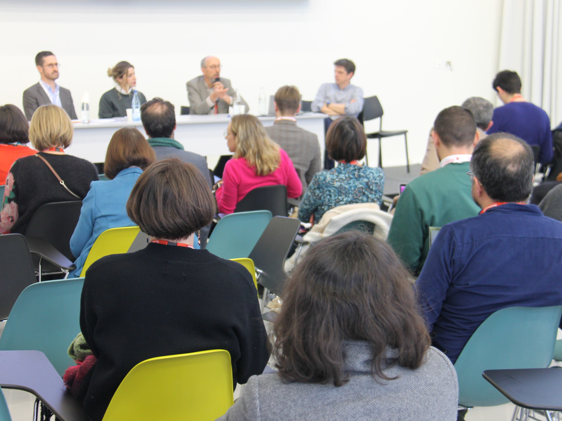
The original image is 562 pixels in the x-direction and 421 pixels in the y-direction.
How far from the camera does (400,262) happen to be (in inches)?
37.5

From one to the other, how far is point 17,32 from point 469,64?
548 centimetres

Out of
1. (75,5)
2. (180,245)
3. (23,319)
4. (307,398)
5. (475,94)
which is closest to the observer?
(307,398)

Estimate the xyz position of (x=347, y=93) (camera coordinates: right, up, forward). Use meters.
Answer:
(0.73, 1.27, 6.11)

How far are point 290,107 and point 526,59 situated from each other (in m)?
4.64

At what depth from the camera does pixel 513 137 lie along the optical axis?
1668mm

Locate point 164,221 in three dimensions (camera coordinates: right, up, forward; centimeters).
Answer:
(-27, -3, 132)

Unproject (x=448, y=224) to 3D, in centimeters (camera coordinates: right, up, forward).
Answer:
(45, -4, 152)

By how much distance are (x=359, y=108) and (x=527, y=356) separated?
474cm

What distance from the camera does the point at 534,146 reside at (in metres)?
4.18

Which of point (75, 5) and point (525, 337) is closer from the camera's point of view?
point (525, 337)

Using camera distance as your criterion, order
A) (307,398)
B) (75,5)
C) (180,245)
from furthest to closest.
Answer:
(75,5) → (180,245) → (307,398)

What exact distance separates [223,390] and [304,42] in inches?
239

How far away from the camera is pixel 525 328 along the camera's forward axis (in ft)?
4.81

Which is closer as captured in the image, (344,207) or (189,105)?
(344,207)

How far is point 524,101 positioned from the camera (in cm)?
431

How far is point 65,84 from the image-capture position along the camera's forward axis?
5909mm

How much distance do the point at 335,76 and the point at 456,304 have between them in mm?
4760

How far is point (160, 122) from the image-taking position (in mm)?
3048

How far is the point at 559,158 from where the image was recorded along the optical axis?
4147mm

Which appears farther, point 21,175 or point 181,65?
point 181,65

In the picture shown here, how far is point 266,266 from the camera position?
242cm

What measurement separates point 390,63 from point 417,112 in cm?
75
